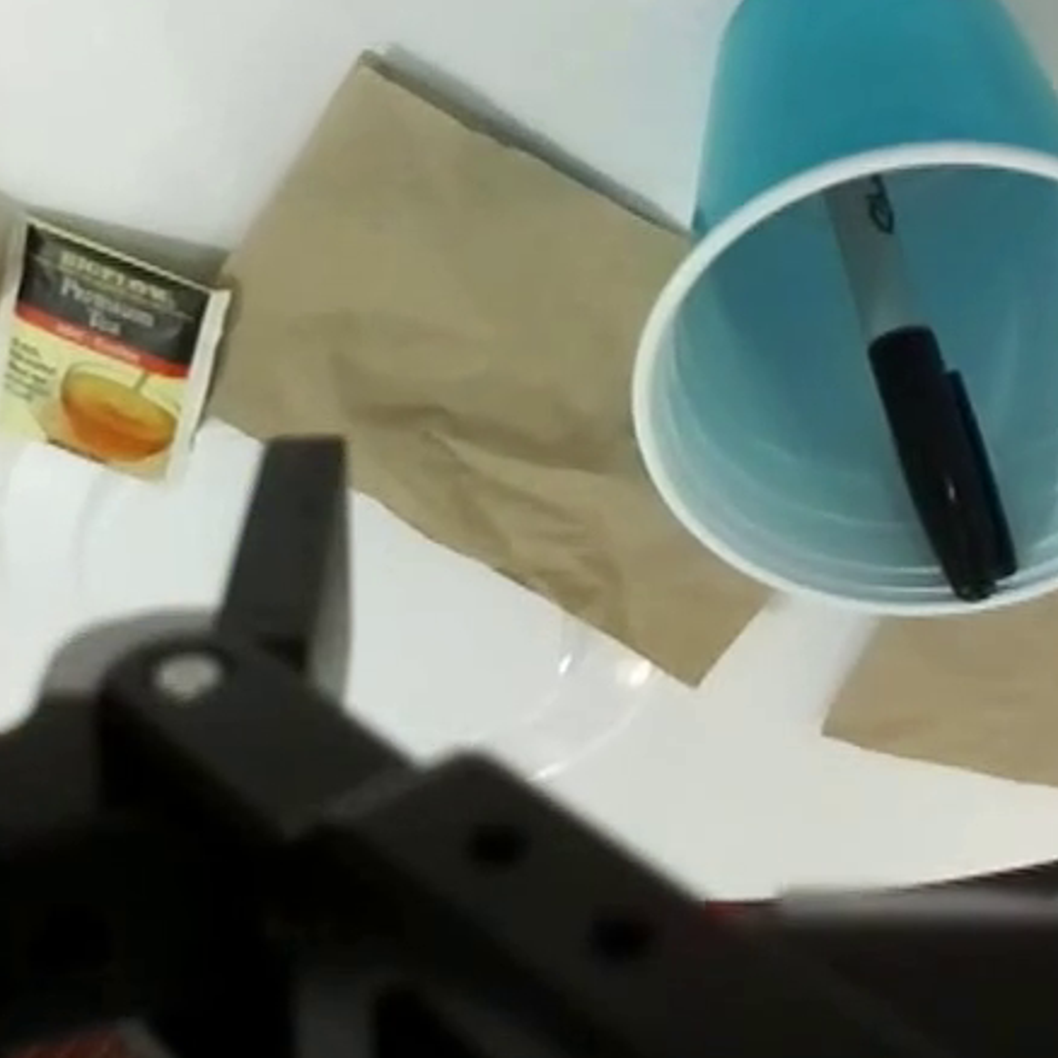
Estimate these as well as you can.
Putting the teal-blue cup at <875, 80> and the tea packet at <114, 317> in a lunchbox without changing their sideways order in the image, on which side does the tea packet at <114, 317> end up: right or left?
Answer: Left
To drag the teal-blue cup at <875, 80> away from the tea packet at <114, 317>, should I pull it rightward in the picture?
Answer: Yes
